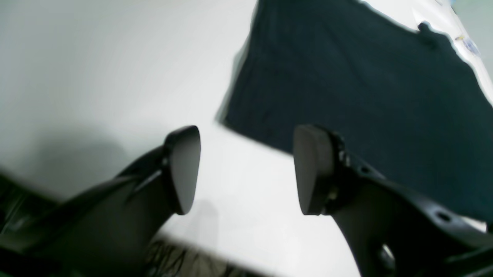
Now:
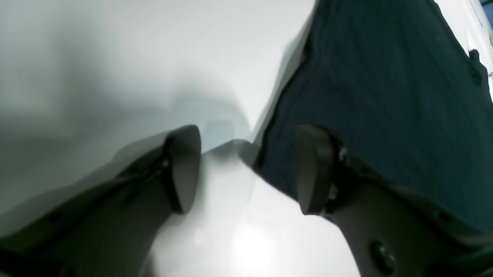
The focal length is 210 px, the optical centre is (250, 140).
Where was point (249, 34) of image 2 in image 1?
[205, 52]
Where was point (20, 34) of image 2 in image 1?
[79, 74]
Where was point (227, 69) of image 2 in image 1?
[195, 72]
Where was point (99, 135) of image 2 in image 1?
[125, 115]
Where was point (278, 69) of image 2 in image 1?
[229, 67]
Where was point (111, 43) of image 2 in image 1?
[125, 71]
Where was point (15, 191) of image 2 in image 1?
[85, 144]
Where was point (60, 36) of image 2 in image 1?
[98, 72]
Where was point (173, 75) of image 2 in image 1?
[162, 80]
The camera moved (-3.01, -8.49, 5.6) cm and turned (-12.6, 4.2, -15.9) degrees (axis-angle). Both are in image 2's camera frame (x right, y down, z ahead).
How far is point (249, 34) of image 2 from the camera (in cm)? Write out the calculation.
Match in image 1: (205, 52)
Lens distortion: small
With the camera's turn undone = (205, 52) rotated by (12.6, -4.2, 15.9) degrees = (218, -24)
Parallax in y = -24 - 34 = -58 px
Pixels from centre = -24 - 140 = -164 px
Depth = (focal length * move down - pixels from centre * move ahead) / parallax = (210 * (-8.49) - (-164) * 5.6) / (-58) = (-1782.9 - (-918.4)) / (-58) = -864.5 / (-58) = 14.9 cm
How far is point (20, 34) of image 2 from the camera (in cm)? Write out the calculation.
Match in image 1: (79, 74)
Lens distortion: too large to triangulate
Depth ≈ 9.1 cm
